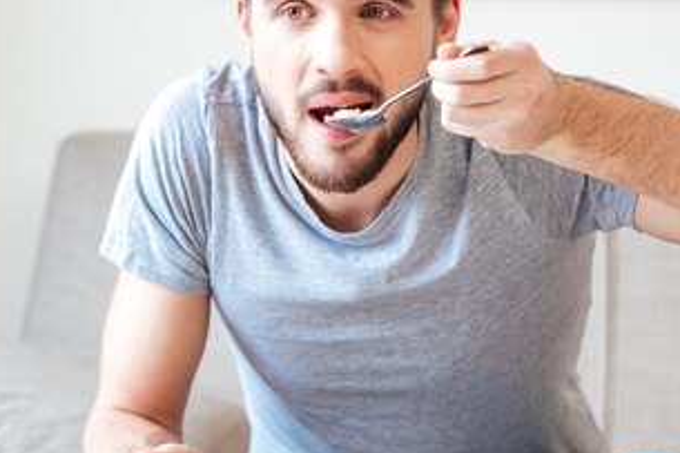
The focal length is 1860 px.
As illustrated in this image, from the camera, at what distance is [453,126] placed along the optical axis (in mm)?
1501

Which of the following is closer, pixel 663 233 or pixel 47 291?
pixel 663 233

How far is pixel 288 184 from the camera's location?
184cm

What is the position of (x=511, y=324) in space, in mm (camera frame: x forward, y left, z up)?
(1800, -165, -95)

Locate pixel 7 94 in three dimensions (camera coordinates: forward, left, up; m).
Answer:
(3.04, 0.55, 0.22)

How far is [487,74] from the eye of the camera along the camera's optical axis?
4.77 feet

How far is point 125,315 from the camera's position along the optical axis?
1874 mm

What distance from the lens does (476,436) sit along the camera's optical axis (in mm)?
1822

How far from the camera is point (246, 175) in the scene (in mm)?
1871

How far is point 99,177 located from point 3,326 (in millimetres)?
443

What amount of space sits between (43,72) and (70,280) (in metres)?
0.47

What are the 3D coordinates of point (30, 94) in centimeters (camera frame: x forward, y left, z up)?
(304, 51, 22)

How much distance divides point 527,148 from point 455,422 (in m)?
0.39

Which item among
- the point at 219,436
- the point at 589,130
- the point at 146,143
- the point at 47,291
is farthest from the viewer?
the point at 47,291

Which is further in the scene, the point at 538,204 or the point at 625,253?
the point at 625,253

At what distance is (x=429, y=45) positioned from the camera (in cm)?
182

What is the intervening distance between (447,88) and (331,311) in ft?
1.34

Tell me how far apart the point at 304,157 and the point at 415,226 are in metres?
0.13

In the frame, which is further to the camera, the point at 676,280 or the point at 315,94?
the point at 676,280

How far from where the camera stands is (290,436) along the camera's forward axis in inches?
74.4

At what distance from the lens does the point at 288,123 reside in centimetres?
180

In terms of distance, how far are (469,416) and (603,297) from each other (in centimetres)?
80

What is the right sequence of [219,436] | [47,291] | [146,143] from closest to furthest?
[146,143] → [219,436] → [47,291]
